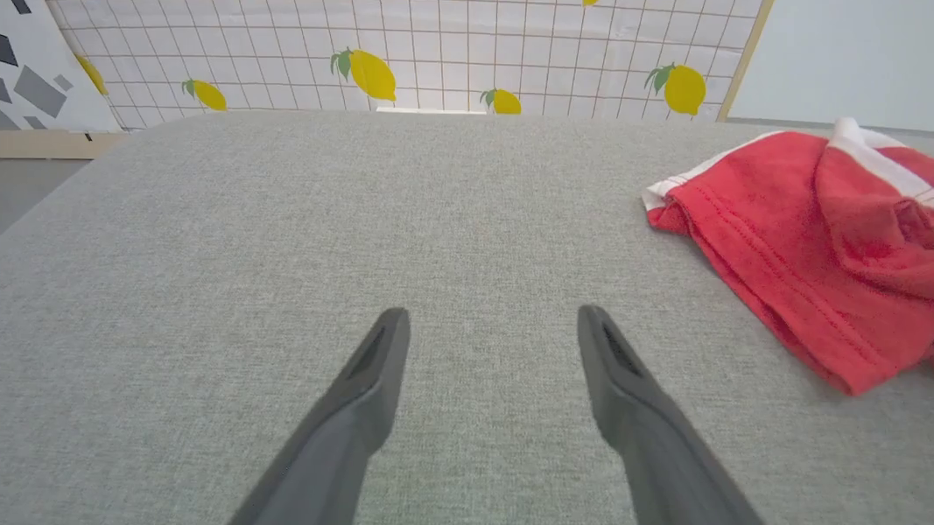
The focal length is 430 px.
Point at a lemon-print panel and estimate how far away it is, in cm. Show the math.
Position in the image: (444, 44)
Opposite edges: (86, 59), (747, 59)
Apparent size = 747 - 86 = 661 px
True size ≈ 126.8 cm
Distance = focal length * true size / apparent size = 430 * 126.8 / 661 = 82.5 cm
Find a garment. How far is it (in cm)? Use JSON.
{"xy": [794, 244], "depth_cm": 18.3}
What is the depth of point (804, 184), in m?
0.195
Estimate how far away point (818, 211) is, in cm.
18.1
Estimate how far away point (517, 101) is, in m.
0.834
